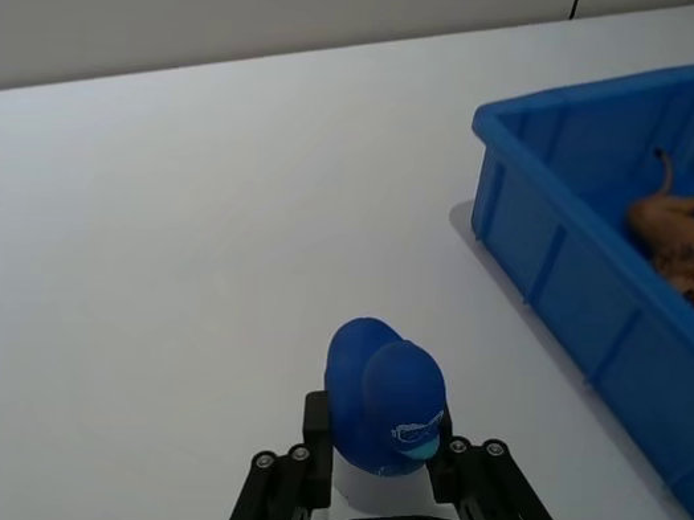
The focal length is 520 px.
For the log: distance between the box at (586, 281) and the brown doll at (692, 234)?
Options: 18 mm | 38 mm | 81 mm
81 mm
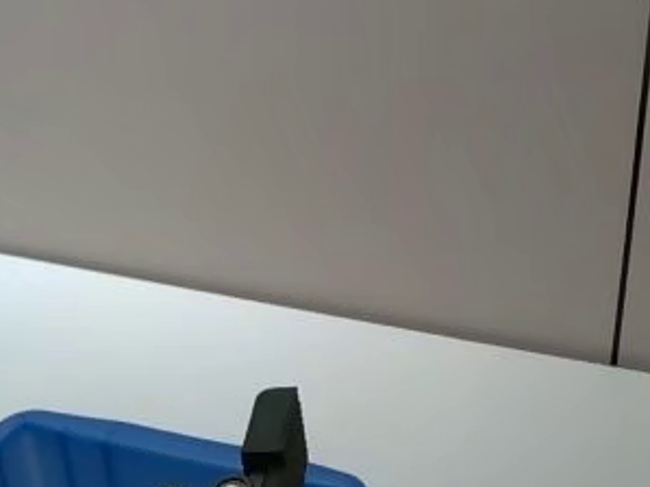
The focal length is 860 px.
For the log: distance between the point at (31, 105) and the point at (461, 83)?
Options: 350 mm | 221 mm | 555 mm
350 mm
